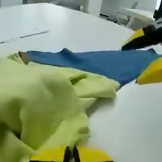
Checking: how far is the white table located at x=160, y=129 from my camera right now?
20.4 cm
How far is the yellow shirt located at x=24, y=119 to pixel x=112, y=36?
48.5 cm
What's the camera's distance to pixel x=143, y=52?
45.9 cm
Which one is more in the foreground, the yellow shirt located at x=24, y=119 or pixel x=112, y=36?
The yellow shirt located at x=24, y=119
i need the depth for pixel x=122, y=64
35.2 cm
Distance from pixel x=132, y=45 to the white table located at x=160, y=129?
14.5 cm
what's the gap in depth from pixel x=132, y=45 to pixel x=117, y=84
4.0 cm
Has pixel x=66, y=50 got more than 60 cm of space between it and the camera?
No
